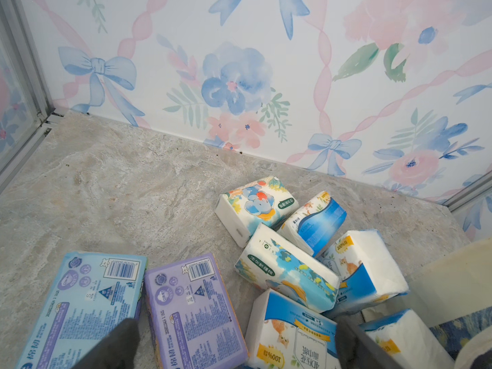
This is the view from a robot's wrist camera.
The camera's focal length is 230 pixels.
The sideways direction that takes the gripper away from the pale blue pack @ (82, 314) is right.
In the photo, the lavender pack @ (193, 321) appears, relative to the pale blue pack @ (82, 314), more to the right.
